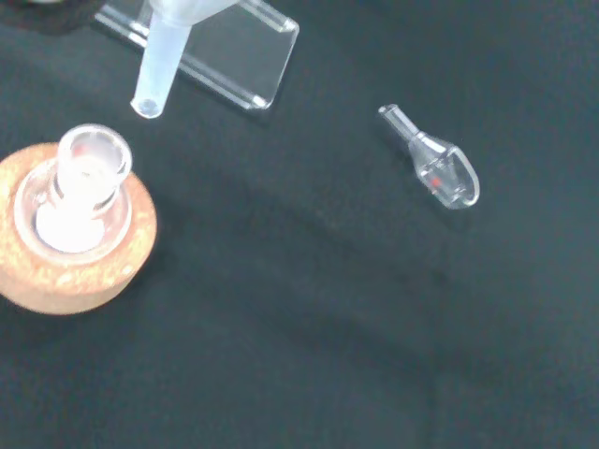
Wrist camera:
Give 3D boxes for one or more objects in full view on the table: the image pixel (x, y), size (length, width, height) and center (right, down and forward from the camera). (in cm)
1. small pear-shaped glass flask: [74, 208], [4.9, 4.0, 8.7], [-10.2, -0.7, 26.0] cm

